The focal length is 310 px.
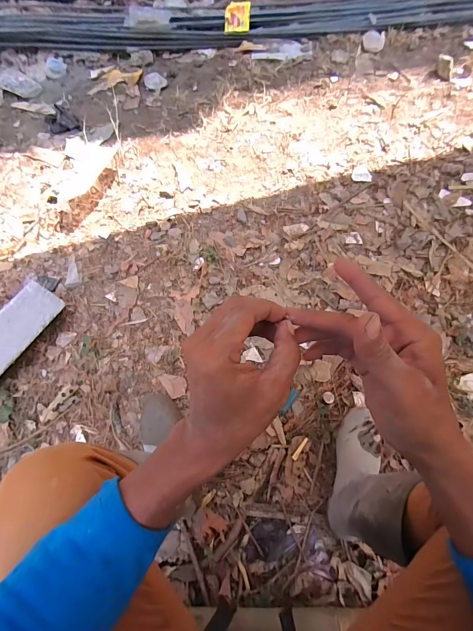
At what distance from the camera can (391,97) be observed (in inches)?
44.01

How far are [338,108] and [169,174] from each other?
0.66 meters

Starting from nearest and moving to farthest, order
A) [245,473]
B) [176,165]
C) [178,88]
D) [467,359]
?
[245,473] → [467,359] → [176,165] → [178,88]

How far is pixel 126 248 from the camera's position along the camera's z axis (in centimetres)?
94.5

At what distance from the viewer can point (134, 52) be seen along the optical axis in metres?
1.24

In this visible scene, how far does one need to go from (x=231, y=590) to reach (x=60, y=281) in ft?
2.81

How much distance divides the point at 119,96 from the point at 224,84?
39.9 centimetres

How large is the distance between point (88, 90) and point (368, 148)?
107.6 cm

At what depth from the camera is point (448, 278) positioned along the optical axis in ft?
2.87

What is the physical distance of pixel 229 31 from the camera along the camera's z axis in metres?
1.24

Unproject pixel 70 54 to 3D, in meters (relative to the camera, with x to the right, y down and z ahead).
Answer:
(-0.680, -1.070, 1.267)

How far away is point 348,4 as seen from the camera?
1.27 m

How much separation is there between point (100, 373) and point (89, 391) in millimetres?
49

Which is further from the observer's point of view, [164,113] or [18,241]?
[164,113]

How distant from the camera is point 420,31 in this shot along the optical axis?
1211 millimetres

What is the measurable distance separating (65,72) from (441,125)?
1.45 metres

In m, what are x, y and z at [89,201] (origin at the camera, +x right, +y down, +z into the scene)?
(-0.476, -0.369, 1.006)

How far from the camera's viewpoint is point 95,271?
0.92 meters

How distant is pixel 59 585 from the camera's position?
223mm

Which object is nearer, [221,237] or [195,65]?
[221,237]

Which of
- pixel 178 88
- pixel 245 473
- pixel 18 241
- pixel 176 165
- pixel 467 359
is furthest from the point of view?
pixel 178 88

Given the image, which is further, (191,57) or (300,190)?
(191,57)

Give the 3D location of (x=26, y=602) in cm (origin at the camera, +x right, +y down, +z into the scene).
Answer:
(-14.7, 20.0, 22.2)
